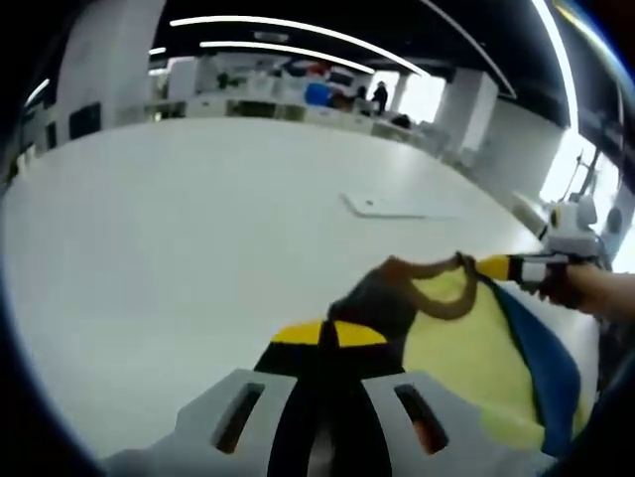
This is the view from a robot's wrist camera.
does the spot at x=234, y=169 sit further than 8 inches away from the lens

Yep

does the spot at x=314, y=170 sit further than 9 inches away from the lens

Yep

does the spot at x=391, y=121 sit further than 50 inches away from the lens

Yep

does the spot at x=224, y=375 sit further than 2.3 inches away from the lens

Yep

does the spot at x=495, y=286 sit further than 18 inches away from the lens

Nope

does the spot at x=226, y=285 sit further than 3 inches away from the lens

Yep

